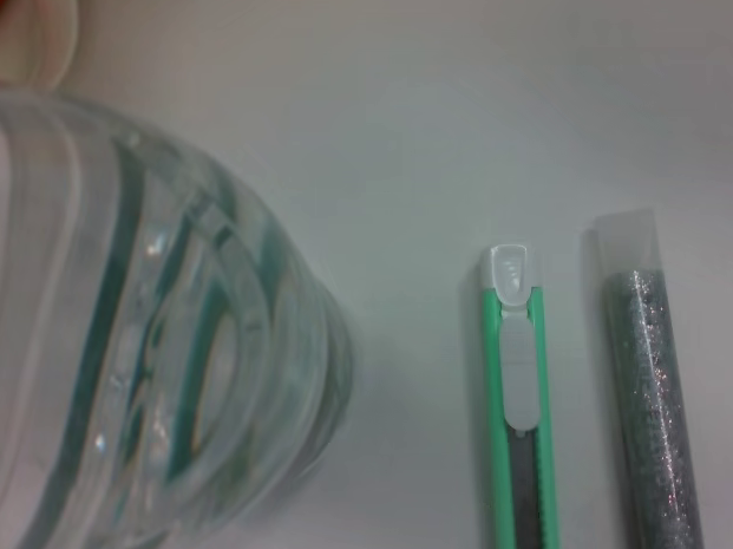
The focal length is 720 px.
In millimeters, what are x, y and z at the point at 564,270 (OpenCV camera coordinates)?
(54, -1, 198)

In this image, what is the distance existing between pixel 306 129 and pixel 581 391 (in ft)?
0.349

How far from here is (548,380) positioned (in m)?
0.194

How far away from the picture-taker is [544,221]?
201 mm

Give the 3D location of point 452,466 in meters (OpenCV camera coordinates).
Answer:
(0.023, 0.051, 0.192)

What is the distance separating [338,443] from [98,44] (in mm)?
139

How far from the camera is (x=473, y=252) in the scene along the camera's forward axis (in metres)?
0.201

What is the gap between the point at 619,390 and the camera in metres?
0.190

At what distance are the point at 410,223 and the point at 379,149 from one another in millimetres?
24

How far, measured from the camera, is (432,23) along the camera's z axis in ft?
0.698

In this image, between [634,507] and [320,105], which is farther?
[320,105]

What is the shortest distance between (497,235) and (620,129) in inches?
1.79

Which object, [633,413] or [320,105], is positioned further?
[320,105]

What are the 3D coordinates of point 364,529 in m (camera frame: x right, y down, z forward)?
(-0.001, 0.068, 0.191)

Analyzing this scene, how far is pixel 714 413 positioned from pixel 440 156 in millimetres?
100

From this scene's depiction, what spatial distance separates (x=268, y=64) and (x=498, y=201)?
0.260 feet

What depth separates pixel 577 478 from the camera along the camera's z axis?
0.621 ft

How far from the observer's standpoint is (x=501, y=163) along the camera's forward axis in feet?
0.671

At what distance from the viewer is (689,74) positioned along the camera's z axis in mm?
204

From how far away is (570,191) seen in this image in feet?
0.661
